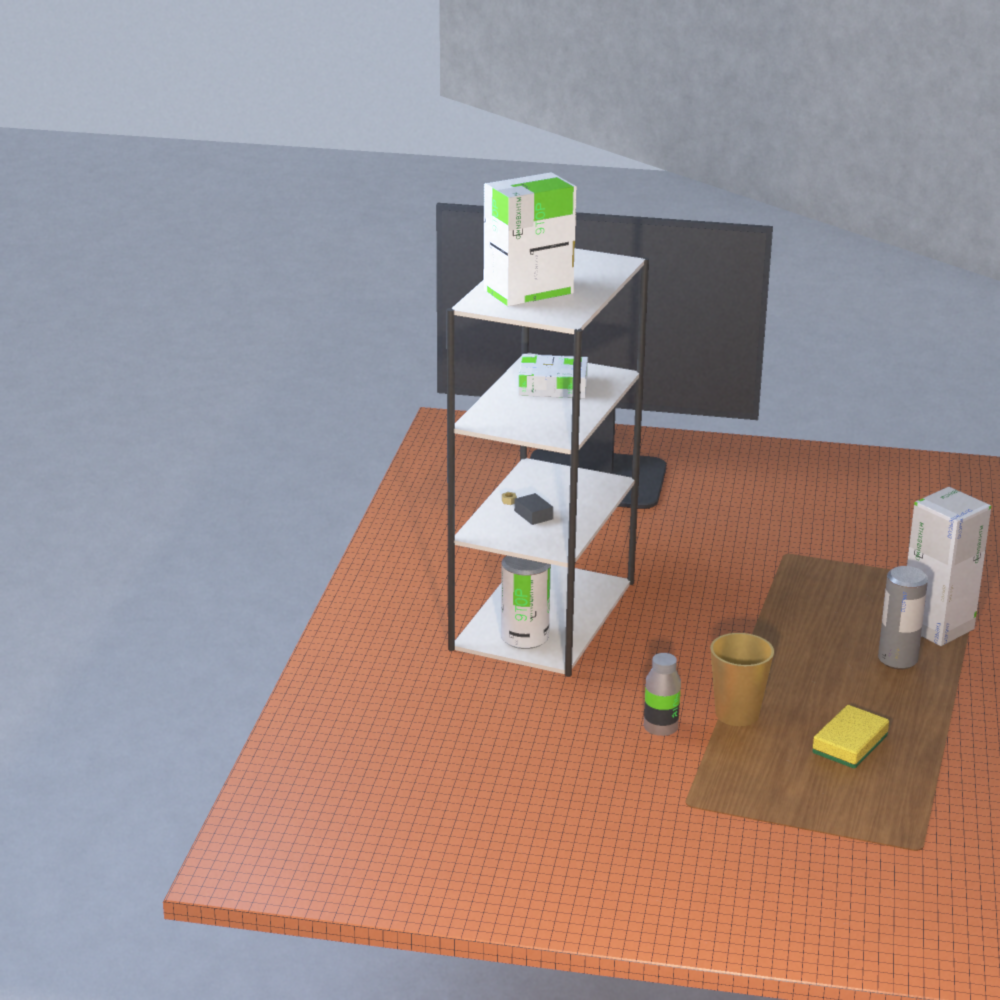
What's farther from the viewpoint: the cup @ (x=740, y=676) or the spot at (x=119, y=457)? Return JSON.
Answer:
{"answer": "spot at (x=119, y=457)"}
What's farther from the viewpoint: the spot at (x=749, y=327) or the bottle @ (x=662, y=696)? Return JSON.
Answer:
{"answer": "spot at (x=749, y=327)"}
What's farther from the viewpoint: the block @ (x=533, y=508) or the spot at (x=395, y=386)? Return JSON.
Answer:
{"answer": "spot at (x=395, y=386)"}
The sponge @ (x=850, y=736) — depth? Give it in m. Return JSON.
Answer:
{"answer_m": 2.49}
Relative to the spot at (x=950, y=651), how far back does the spot at (x=606, y=438) sit? Give it in m. Return JSON.
Answer:
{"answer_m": 0.42}
The spot at (x=499, y=647) closer than 1.2m to the lens? Return JSON.
Answer:
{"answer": false}
distance camera the spot at (x=483, y=308)
Give it in m. Return JSON.
Answer:
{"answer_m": 2.48}
